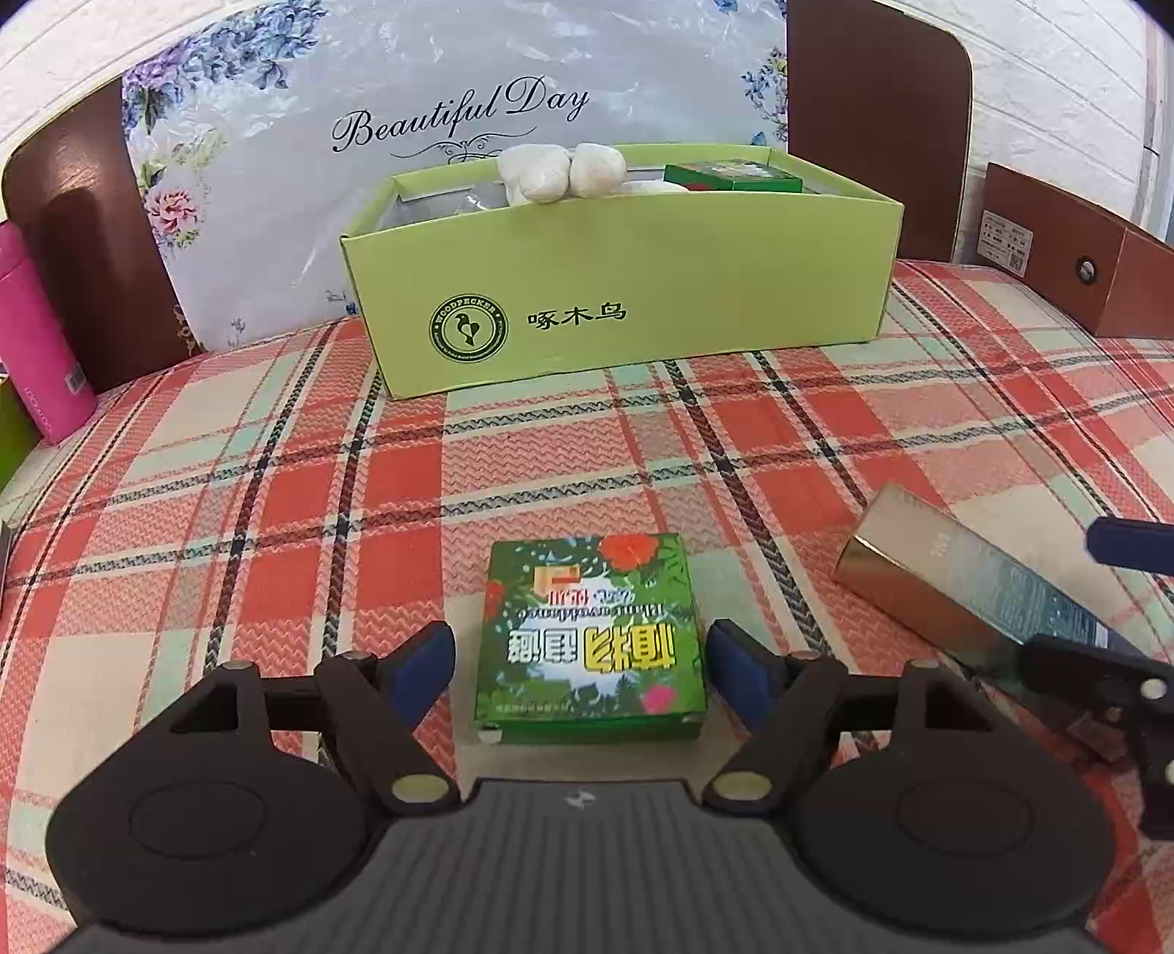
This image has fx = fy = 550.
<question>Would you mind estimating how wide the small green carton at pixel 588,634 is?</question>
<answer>5.6 centimeters</answer>
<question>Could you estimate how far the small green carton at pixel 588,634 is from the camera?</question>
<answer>13.9 centimeters</answer>
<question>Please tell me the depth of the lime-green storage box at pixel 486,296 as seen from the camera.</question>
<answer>22.8 centimeters</answer>
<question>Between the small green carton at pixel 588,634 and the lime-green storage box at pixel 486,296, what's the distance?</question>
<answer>15.9 centimeters</answer>
